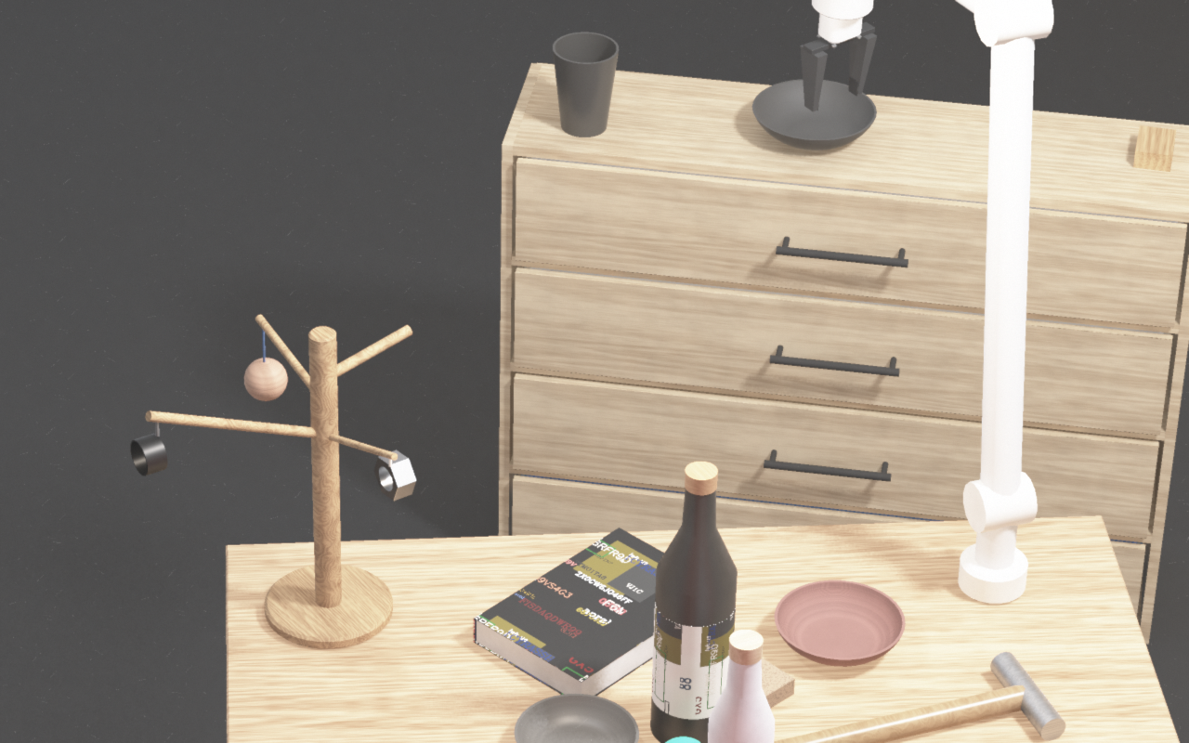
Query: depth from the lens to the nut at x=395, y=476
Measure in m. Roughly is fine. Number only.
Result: 3.5
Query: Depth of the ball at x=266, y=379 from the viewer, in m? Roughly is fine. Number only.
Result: 3.6
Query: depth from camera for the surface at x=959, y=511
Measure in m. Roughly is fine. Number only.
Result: 4.9
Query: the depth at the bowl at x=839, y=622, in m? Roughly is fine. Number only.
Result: 3.7
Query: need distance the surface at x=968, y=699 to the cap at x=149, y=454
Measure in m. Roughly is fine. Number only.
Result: 0.8
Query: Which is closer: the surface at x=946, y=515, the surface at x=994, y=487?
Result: surface at x=994, y=487
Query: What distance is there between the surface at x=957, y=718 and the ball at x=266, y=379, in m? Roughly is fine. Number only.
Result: 0.8
